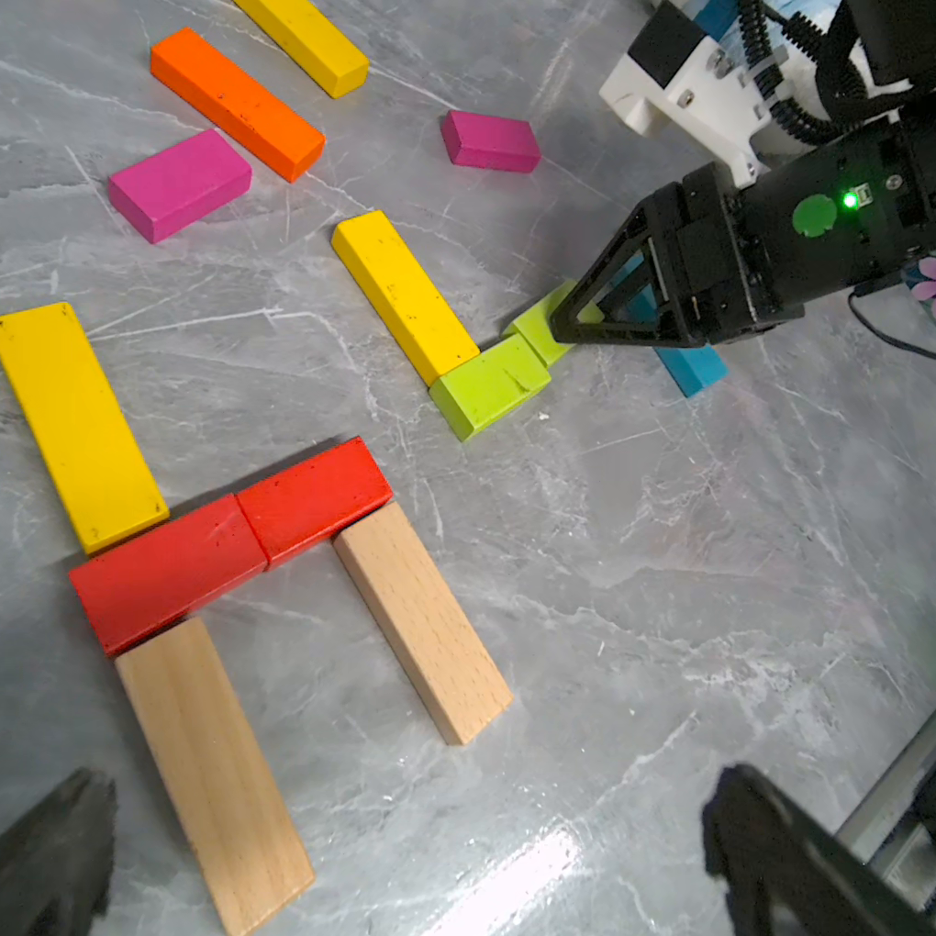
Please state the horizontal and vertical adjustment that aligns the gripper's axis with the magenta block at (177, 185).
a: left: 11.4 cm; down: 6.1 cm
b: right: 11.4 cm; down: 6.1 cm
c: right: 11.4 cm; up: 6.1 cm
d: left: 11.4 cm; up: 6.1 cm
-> d
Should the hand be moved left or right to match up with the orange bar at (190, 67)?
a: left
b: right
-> a
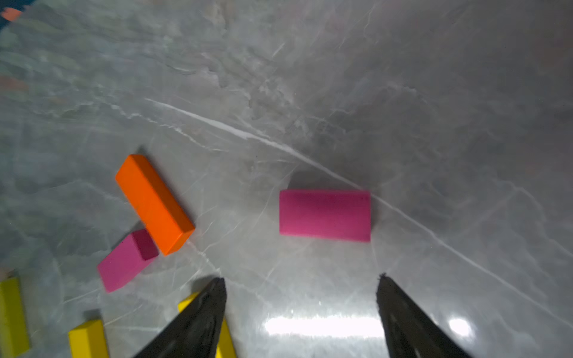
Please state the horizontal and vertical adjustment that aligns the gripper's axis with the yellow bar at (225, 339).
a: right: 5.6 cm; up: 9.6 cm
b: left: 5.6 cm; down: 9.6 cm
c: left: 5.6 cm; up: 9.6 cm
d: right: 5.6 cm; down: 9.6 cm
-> b
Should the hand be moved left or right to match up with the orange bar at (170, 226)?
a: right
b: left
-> b
